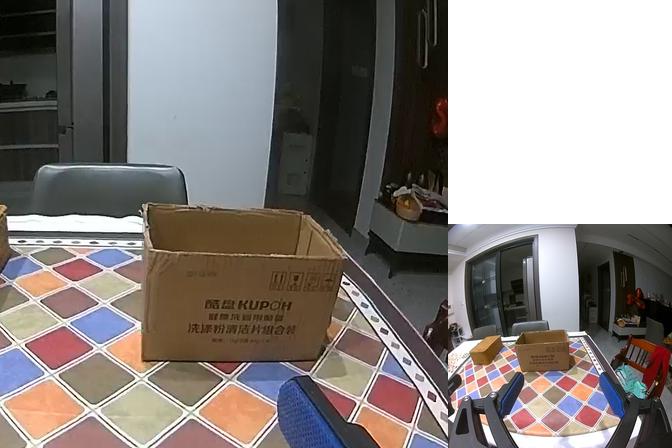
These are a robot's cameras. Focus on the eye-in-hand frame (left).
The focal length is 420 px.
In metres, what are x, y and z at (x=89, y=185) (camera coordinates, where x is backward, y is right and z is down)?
(-0.932, -0.310, -0.093)

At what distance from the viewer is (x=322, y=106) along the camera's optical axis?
358.8cm

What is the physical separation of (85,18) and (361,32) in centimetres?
223.8

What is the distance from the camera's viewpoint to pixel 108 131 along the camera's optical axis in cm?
157.2

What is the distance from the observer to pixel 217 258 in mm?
431

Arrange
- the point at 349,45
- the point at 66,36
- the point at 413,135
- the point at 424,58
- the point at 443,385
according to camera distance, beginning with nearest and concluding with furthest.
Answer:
the point at 443,385, the point at 66,36, the point at 424,58, the point at 413,135, the point at 349,45

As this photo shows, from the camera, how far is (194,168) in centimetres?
168.5

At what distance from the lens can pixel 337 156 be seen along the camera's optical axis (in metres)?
3.47

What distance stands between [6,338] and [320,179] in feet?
11.71

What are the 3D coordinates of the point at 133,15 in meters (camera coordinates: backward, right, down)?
(-1.423, -0.296, -0.800)

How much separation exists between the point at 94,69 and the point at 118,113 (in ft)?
0.80

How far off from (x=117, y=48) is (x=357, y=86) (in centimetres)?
222.0

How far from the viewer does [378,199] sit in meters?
2.69

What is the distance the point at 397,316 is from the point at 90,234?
2.001ft

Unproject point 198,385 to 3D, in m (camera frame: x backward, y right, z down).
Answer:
(-0.449, -0.023, 0.182)

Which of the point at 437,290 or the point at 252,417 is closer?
the point at 252,417

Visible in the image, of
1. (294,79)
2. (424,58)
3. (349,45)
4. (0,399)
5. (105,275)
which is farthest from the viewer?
(294,79)

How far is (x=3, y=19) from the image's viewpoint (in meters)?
3.03

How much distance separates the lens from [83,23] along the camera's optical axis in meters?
1.54

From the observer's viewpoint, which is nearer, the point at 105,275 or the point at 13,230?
the point at 105,275

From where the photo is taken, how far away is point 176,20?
4.802ft

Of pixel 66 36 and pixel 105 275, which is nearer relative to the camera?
pixel 105 275

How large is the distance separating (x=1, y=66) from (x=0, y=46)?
0.624 ft
